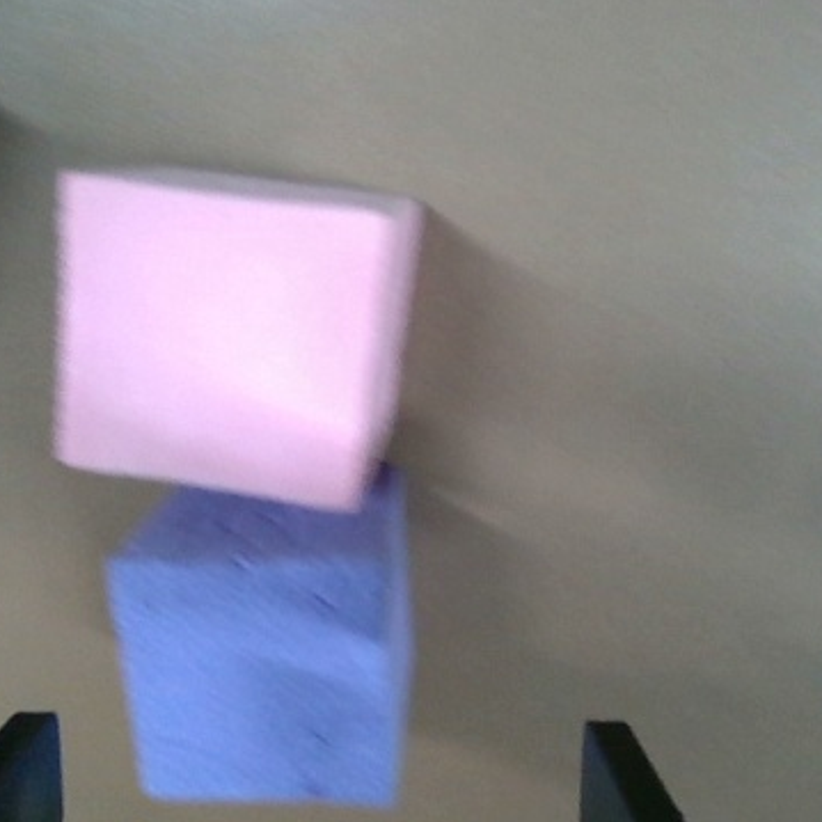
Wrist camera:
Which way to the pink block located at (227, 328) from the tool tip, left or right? Hmm, left.
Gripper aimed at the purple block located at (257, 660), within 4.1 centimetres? Yep.
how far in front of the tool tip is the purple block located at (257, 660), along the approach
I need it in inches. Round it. 1 inch from the fingertips.
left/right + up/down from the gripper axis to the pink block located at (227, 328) It's 1.9 centimetres left and 8.1 centimetres up.
